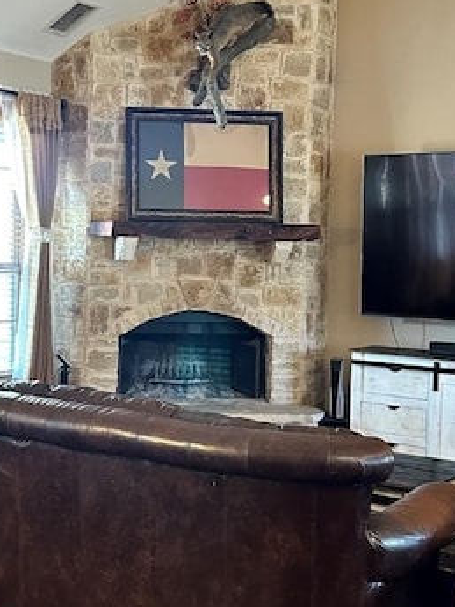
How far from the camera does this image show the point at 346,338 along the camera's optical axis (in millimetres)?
6768

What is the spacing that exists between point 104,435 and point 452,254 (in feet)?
11.4

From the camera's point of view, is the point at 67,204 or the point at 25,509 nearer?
the point at 25,509

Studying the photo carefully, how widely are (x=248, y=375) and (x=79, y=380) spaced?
44.3 inches

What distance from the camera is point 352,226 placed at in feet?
22.1

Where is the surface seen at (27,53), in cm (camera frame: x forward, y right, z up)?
(639, -132, 165)

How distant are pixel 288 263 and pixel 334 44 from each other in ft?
5.00

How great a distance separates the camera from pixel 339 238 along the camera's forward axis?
679cm

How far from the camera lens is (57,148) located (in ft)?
20.8

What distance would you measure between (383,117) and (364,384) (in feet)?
5.78

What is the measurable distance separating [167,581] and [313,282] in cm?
358

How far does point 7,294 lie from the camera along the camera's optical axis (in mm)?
6356

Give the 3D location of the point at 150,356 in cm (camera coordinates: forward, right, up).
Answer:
(664, -53, -35)

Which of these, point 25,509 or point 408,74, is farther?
point 408,74

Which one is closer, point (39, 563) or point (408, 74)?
point (39, 563)

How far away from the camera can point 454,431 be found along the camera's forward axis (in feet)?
19.6

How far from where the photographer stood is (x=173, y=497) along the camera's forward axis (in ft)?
10.5

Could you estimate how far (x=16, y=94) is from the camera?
615 cm

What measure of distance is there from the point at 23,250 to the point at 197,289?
1.17 meters

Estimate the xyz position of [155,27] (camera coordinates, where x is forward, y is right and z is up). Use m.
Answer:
(6.41, -0.48, 1.80)

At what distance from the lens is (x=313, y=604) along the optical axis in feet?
9.98
